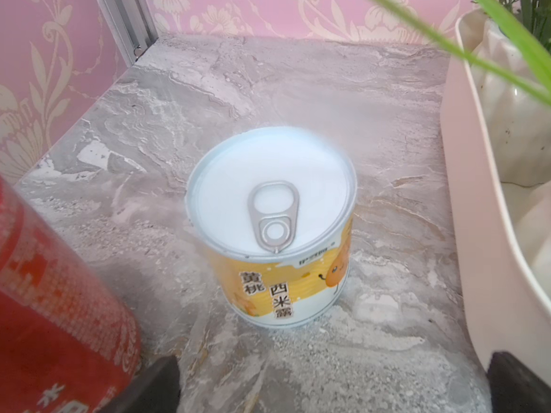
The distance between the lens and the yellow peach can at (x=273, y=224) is 5.2in.
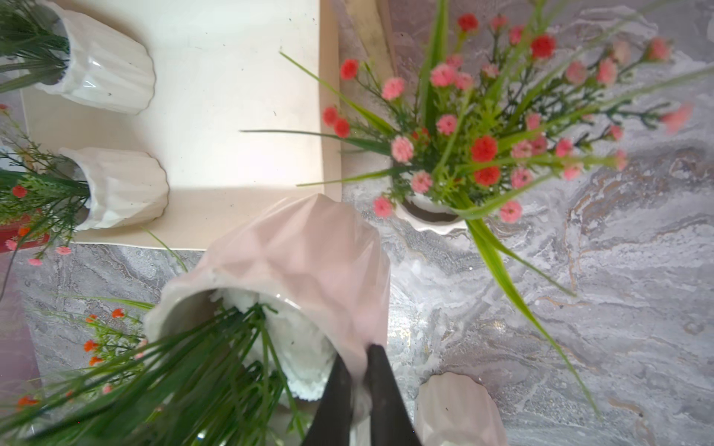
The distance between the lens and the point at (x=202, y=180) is 13.0in.
